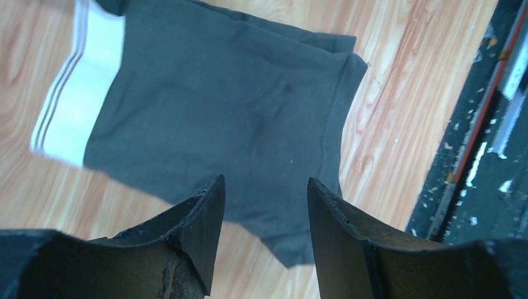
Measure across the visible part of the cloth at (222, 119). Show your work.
Real size ≈ 23.0 cm
Edge pixels: (73, 70), (339, 158)
Size in the image = √((339 − 73)² + (158 − 70)²) = 280 px
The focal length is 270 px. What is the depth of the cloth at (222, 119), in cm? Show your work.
Depth = focal length × real size / size in the image = 270 × 23.0 / 280 = 22.2 cm
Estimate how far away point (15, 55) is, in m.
0.21
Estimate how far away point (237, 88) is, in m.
0.22
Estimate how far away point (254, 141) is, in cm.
22.2
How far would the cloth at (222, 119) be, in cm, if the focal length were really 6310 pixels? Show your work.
Depth = focal length × real size / size in the image = 6310 × 23.0 / 280 = 518.3 cm
